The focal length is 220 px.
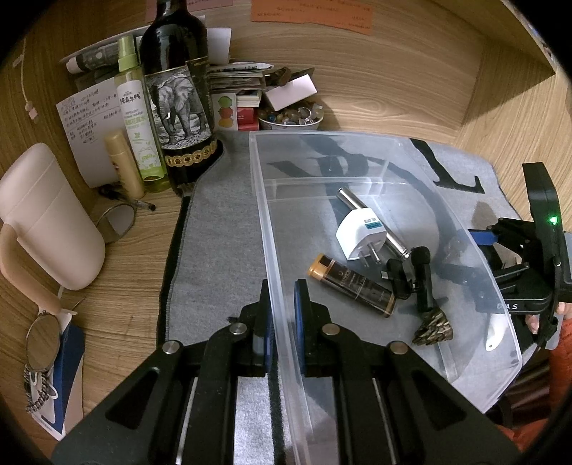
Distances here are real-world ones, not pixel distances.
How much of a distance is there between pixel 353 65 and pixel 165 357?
1.493ft

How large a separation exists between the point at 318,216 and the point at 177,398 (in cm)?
20.5

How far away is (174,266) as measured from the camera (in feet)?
0.627

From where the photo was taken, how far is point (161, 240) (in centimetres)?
21.4

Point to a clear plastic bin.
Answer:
(264, 222)

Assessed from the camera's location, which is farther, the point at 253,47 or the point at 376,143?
the point at 253,47

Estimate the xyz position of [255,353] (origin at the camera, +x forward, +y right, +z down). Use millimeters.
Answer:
(69, -11, 43)

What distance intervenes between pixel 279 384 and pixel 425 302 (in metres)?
0.138

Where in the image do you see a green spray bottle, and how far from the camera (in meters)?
[137, 114], 0.178 meters

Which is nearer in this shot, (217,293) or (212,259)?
(217,293)

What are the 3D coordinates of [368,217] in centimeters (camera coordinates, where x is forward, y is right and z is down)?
(17.7, 7.0, -1.2)

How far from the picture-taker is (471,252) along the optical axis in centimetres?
13.2

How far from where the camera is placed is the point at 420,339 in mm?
139

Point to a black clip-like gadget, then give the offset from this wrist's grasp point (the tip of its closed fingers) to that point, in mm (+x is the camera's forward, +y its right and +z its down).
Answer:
(423, 279), offset (36, 123, 8)

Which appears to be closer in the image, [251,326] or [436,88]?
[251,326]

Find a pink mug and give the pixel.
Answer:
[47,218]

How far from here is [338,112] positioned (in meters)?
0.379

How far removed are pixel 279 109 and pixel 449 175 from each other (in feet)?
1.062

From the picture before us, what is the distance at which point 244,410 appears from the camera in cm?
11.3

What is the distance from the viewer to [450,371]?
0.416ft

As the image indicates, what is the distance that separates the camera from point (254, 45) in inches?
10.36

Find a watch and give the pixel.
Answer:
(39, 364)

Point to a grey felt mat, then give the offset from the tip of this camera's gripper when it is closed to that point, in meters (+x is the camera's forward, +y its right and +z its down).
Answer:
(222, 250), offset (0.068, -0.059, -0.017)
